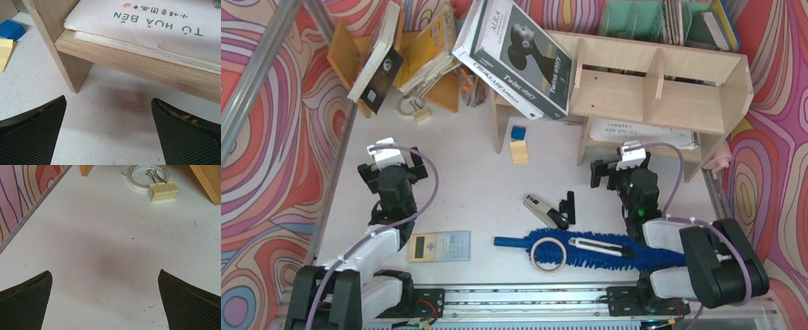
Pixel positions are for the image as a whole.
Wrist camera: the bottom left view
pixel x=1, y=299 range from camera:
0.082 metres
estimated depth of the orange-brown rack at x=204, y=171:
0.312 metres
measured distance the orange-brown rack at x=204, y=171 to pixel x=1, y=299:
0.358 metres
